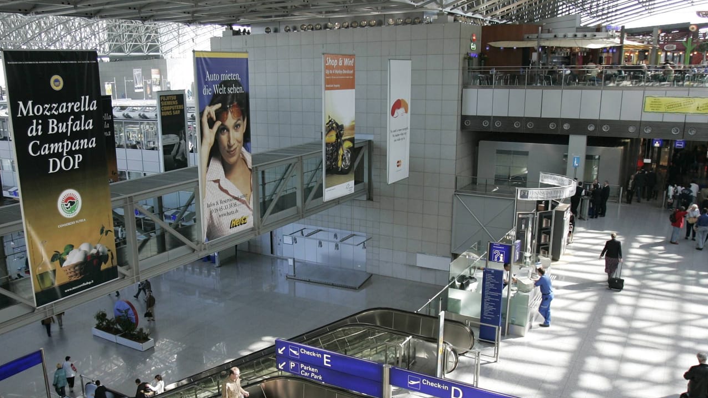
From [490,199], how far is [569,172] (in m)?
2.79

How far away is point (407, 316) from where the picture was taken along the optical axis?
13.4m

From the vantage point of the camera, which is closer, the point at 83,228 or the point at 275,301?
the point at 83,228

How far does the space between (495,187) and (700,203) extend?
6.27 metres

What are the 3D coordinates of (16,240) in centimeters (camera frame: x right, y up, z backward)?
(-625, -77, -1053)

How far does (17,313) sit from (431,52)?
617 inches

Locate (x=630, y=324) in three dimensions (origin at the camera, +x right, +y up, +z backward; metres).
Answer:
(5.72, -2.64, -13.05)

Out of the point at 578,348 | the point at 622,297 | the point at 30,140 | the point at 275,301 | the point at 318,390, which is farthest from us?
the point at 275,301

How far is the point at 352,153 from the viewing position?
53.6 feet

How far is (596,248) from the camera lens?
18075 millimetres

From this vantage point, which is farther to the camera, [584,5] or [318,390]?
[584,5]

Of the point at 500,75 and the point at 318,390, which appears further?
the point at 500,75

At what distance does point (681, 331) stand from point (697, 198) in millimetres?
11096

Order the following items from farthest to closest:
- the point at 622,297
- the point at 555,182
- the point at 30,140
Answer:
the point at 555,182 → the point at 622,297 → the point at 30,140

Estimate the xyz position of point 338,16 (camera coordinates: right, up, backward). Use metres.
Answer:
(-0.67, 7.20, -24.16)

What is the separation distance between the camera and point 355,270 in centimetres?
2395

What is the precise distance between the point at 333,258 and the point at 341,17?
9.68 metres

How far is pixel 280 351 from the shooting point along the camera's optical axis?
7.54m

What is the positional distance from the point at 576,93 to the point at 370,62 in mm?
6998

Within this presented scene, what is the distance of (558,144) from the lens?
2294cm

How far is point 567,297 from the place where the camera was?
14555mm

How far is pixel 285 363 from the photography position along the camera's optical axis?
756 centimetres

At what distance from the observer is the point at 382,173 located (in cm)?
2301
